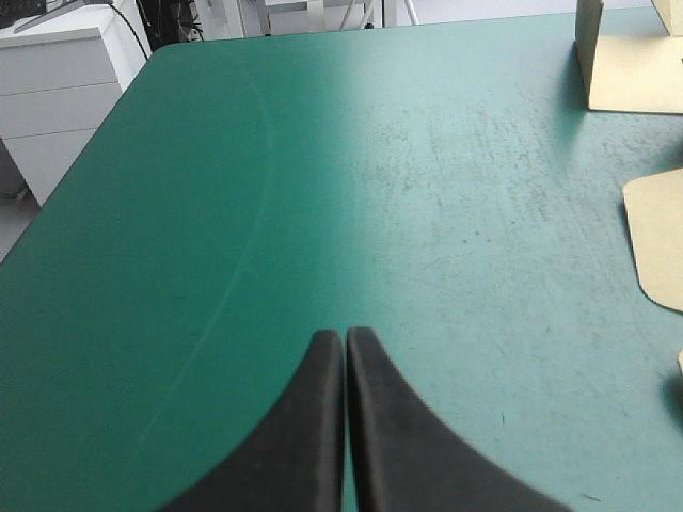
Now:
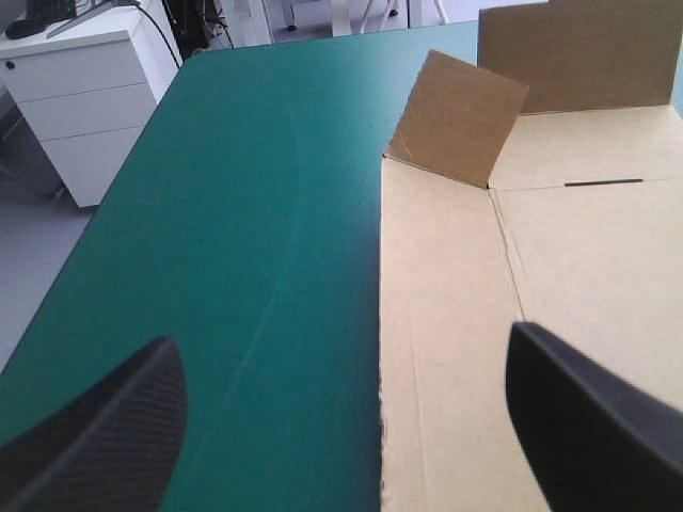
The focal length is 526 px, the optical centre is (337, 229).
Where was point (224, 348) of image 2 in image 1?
[182, 327]
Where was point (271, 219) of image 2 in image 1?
[237, 201]
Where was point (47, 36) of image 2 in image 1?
[14, 31]
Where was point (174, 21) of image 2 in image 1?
[148, 23]
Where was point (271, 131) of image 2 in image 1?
[240, 118]
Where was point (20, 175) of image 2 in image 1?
out of view
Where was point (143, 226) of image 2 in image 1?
[102, 207]
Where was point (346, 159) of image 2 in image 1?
[316, 145]
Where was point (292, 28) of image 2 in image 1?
[268, 37]
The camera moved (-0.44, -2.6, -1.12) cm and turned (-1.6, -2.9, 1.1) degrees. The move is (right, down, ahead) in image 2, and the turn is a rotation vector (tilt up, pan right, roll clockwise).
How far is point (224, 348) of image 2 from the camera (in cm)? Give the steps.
Match in image 1: (182, 327)
Lens distortion: small
Without the rotation = (182, 327) rotated by (1.6, 2.9, -1.1) degrees = (213, 313)
Disparity in y = 313 − 348 = -35 px
Pixels from centre = 313 − 229 = 84 px
Depth = (focal length × move down − pixels from centre × move ahead) / disparity = (526 × (-2.6) − 84 × (-1.12)) / (-35) = (-1367.6 − (-94.08)) / (-35) = -1273.52 / (-35) = 36.4 cm
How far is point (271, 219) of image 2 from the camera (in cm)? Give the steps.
Match in image 1: (237, 201)
Lens distortion: small
Without the rotation = (237, 201) rotated by (1.6, 2.9, -1.1) degrees = (264, 188)
Disparity in y = 188 − 219 = -31 px
Pixels from centre = 188 − 229 = -41 px
Depth = (focal length × move down − pixels from centre × move ahead) / disparity = (526 × (-2.6) − (-41) × (-1.12)) / (-31) = (-1367.6 − 45.92) / (-31) = -1413.52 / (-31) = 45.6 cm
